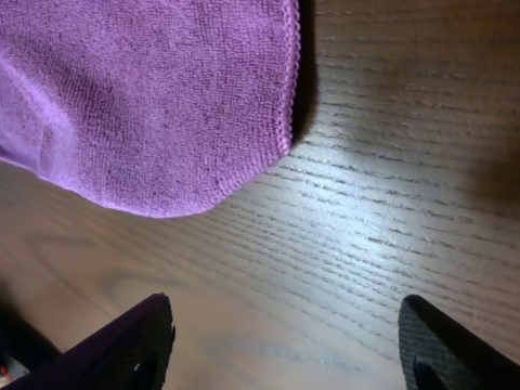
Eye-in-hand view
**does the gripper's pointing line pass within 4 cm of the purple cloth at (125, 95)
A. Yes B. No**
B. No

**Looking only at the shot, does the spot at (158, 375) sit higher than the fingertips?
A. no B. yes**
A. no

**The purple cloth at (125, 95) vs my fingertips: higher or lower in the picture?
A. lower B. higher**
B. higher

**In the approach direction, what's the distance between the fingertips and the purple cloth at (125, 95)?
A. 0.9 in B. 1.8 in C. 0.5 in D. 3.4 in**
D. 3.4 in

